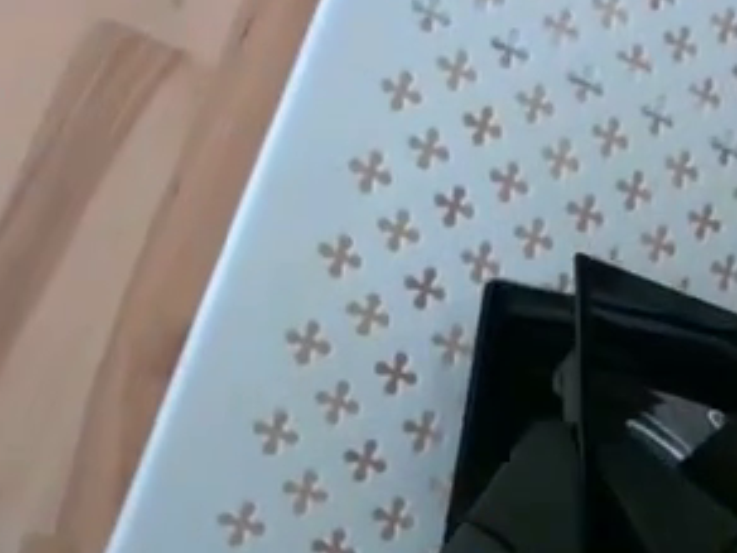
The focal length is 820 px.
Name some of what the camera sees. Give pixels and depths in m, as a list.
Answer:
- square black mini plate (725,450): 0.123 m
- white perforated board (536,87): 0.152 m

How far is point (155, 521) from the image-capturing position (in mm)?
139

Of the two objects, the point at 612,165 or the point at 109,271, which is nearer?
the point at 612,165

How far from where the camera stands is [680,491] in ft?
0.261

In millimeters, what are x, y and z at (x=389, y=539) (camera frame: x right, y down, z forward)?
(4, 46, 142)

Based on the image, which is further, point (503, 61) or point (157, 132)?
point (157, 132)

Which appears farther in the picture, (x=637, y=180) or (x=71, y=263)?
(x=71, y=263)

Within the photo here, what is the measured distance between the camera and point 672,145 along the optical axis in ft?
0.506

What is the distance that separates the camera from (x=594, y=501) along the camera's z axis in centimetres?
8.2

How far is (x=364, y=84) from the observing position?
0.149m

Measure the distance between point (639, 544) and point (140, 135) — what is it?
10.19 inches

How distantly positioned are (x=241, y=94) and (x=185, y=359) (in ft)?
0.588

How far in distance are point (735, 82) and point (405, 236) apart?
7.5 centimetres

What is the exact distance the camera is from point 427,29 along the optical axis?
0.151m

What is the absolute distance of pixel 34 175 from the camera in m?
0.294

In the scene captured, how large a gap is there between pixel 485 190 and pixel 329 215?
29 mm

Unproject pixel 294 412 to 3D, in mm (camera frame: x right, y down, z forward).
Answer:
(-12, 23, 142)

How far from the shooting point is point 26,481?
0.285m
